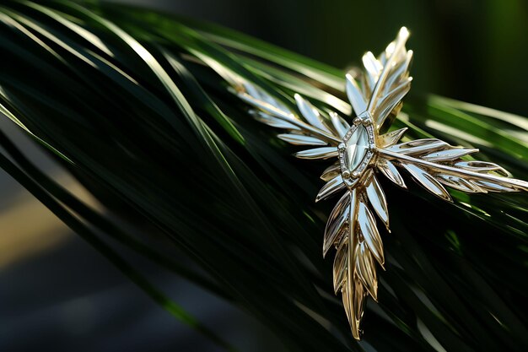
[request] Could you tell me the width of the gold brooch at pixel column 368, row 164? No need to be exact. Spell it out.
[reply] Five centimetres
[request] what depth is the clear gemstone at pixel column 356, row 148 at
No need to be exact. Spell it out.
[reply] Eighteen centimetres
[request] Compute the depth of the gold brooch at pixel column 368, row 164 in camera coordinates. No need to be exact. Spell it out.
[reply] Eighteen centimetres
